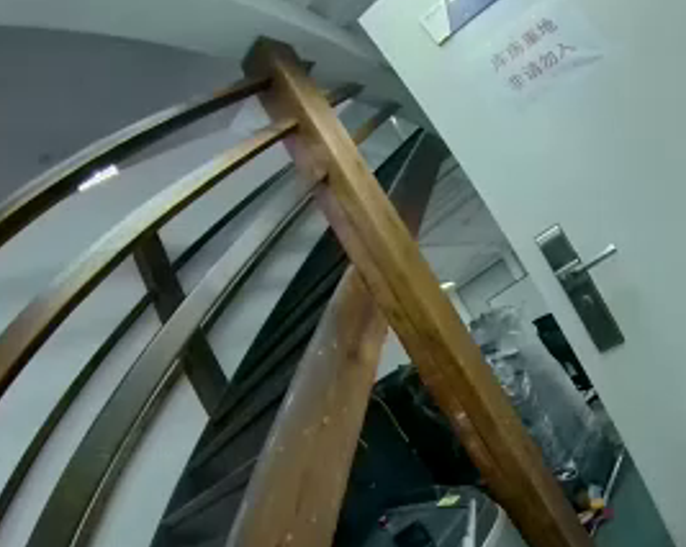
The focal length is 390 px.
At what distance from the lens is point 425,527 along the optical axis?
721 millimetres

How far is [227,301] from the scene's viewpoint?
2.530 meters

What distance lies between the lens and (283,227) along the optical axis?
3.228 metres

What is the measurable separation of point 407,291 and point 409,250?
0.153 metres

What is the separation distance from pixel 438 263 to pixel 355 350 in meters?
3.859

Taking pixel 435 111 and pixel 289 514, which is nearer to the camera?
pixel 289 514

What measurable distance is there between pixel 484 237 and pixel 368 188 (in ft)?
11.601

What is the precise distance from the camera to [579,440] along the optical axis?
1.455m

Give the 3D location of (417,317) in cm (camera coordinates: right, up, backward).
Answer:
(21.7, -12.5, -114.2)

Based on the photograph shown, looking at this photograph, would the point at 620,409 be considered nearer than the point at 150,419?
Yes

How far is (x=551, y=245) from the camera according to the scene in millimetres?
876

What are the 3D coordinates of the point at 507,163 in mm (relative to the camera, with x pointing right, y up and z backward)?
(397, 296, -942)

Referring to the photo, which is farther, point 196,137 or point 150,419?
point 196,137

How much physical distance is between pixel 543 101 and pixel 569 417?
1.396 m

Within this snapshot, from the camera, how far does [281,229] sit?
3182 mm

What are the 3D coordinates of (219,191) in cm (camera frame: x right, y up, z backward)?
(-90.1, 60.7, -300.9)

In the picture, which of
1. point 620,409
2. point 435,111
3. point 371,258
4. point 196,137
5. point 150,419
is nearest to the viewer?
point 620,409

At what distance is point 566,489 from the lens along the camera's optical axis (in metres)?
1.344

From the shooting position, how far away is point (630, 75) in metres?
0.738

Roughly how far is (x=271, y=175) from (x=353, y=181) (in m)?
2.324

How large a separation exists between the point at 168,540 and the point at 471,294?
4099 millimetres

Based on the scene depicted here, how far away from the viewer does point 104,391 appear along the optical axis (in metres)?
1.857

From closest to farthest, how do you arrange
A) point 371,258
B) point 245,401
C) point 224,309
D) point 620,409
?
point 620,409 < point 371,258 < point 245,401 < point 224,309
